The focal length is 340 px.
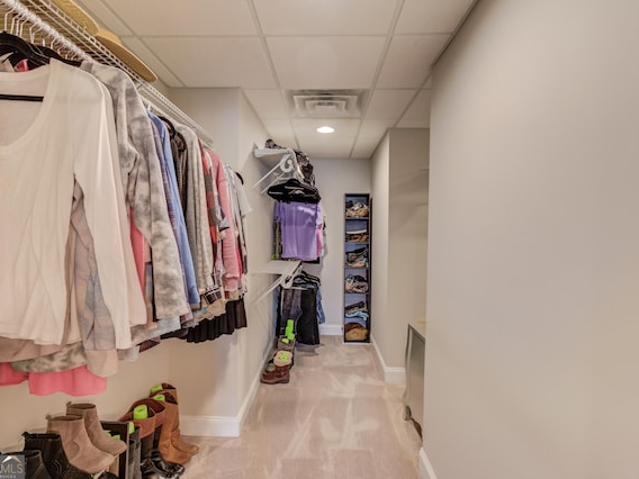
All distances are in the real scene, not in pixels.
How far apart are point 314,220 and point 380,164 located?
3.10 ft

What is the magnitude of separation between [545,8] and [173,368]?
8.48 ft

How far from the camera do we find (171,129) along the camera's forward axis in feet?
4.58

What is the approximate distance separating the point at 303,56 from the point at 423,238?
194cm

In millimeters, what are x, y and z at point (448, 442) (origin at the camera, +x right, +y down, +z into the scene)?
(605, 956, 1595)

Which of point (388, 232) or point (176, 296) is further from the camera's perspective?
point (388, 232)

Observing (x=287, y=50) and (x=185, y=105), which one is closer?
(x=287, y=50)

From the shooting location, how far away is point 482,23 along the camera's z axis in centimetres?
132

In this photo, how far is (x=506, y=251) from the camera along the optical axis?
114 centimetres

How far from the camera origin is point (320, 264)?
14.6 ft

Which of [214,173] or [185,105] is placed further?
[185,105]

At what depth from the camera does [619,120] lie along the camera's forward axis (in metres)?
0.70

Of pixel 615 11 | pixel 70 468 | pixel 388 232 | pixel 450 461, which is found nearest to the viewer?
pixel 615 11

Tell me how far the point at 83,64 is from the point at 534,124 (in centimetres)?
135

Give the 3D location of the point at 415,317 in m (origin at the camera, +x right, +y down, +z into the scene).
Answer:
(0.88, 0.72, 3.10)

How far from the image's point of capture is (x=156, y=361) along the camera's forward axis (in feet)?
7.04

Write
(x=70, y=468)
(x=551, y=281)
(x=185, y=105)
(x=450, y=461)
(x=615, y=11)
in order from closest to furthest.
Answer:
(x=615, y=11)
(x=551, y=281)
(x=70, y=468)
(x=450, y=461)
(x=185, y=105)

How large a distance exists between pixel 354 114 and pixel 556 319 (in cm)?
221

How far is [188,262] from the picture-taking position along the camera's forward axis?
1121mm

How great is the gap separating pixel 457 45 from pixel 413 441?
7.63 feet

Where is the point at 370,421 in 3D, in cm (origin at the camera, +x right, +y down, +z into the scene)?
(37, 132, 245)

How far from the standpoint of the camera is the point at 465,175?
58.5 inches

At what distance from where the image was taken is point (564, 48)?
0.87 m
